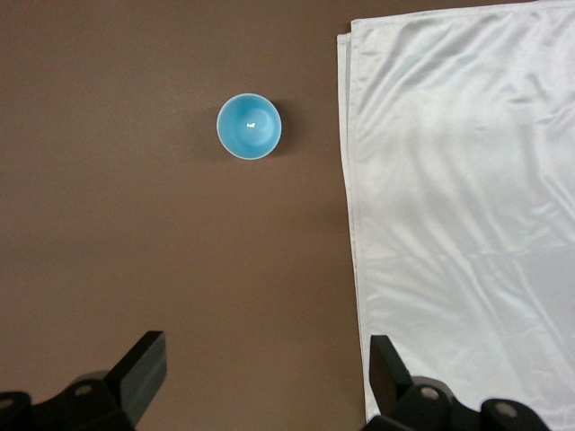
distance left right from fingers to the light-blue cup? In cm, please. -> 4.9 cm to the left
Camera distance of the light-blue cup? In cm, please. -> 48.9 cm
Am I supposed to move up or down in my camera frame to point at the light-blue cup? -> Up
